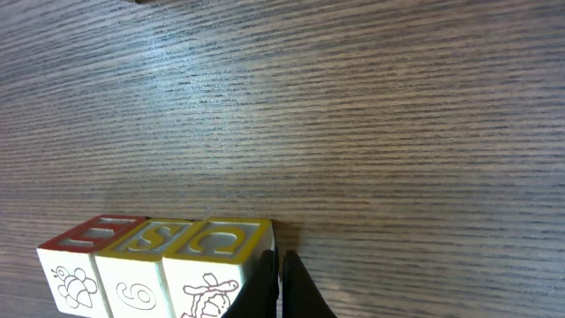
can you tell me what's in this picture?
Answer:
a few white toy blocks with coloured letters and line drawings sit in a row on a wood-grain surface, with dark gripper tips at the bottom edge.
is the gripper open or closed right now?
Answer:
it looks closed, or very nearly so, with the dark tips close together.
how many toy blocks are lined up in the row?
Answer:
three blocks
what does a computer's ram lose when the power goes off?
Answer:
the data stored in it
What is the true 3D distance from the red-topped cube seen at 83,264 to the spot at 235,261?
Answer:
About 6.2 centimetres apart.
